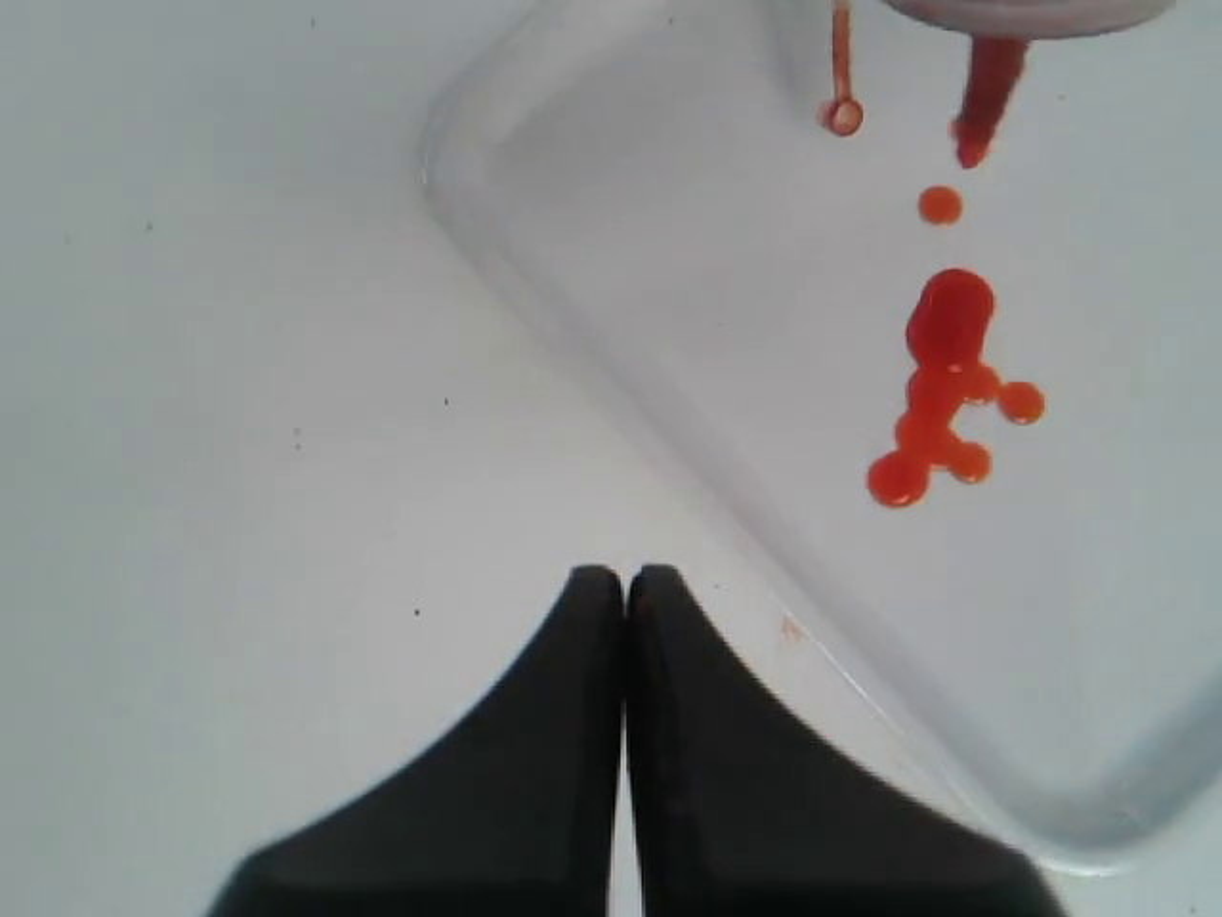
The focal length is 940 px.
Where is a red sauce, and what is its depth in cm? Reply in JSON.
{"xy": [946, 373], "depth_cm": 24.2}
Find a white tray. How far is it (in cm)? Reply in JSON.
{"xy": [631, 251], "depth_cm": 25.8}
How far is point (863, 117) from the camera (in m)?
0.257
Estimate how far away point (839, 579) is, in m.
0.236
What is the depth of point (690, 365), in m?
0.251
